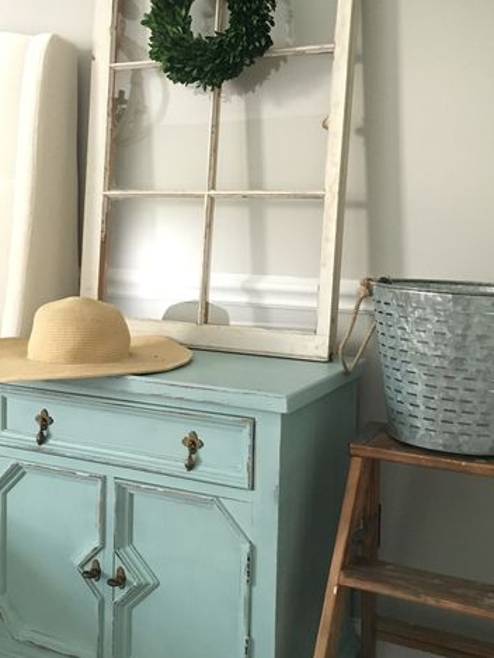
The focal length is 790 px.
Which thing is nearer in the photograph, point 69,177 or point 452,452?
point 452,452

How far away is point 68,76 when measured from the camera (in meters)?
2.09

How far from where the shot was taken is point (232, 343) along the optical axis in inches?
74.3

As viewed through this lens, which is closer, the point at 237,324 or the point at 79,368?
the point at 79,368

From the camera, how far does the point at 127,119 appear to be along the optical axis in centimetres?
207

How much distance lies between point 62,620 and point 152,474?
423mm

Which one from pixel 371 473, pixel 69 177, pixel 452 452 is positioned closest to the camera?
pixel 452 452

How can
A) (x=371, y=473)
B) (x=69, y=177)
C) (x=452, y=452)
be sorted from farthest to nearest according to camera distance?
(x=69, y=177)
(x=371, y=473)
(x=452, y=452)

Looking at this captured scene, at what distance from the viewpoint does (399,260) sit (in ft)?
6.09

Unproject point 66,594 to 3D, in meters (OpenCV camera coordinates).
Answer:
(-0.39, 0.57, 1.72)

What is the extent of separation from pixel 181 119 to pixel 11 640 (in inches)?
51.4

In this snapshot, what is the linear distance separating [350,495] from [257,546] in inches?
8.0

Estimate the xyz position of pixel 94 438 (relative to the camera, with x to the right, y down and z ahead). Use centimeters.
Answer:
(-32, 23, 165)

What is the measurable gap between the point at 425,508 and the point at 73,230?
117 cm

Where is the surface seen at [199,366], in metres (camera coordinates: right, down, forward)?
(-0.10, 0.08, 1.70)

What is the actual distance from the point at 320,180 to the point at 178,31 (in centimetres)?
49

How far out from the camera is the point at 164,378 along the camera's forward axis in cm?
156

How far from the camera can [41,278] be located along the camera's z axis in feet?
6.76

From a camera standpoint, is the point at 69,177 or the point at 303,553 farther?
the point at 69,177

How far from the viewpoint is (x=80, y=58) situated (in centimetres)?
219

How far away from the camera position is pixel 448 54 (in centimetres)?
177

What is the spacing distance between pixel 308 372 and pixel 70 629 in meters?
0.75

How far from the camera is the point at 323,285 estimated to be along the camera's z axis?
179cm
